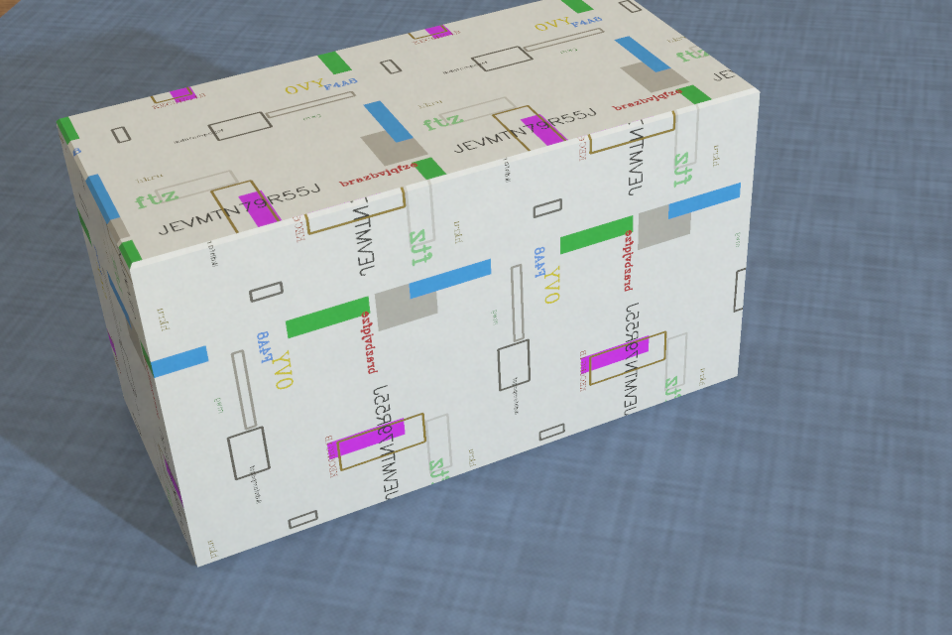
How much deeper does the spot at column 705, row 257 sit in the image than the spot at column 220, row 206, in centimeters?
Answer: 4.7cm
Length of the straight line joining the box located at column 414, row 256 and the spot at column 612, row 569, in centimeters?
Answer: 7.7cm
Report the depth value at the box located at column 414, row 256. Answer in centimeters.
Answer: 28.6cm
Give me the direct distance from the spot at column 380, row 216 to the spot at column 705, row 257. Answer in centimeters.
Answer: 8.2cm
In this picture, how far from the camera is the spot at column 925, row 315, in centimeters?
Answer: 36.5cm
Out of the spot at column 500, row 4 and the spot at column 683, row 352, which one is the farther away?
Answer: the spot at column 500, row 4
